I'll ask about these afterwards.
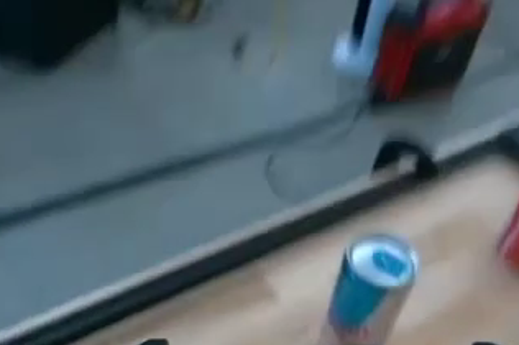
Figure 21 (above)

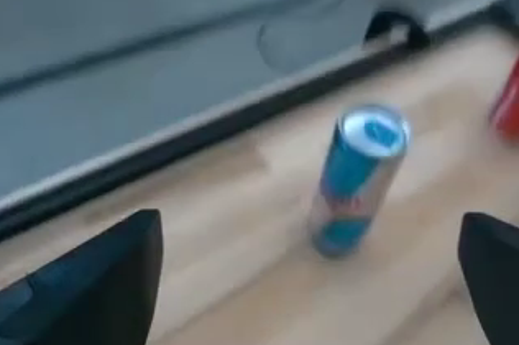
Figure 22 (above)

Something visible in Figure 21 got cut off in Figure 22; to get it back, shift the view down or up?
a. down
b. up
b.
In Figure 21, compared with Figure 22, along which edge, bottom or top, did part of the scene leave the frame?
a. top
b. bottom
b.
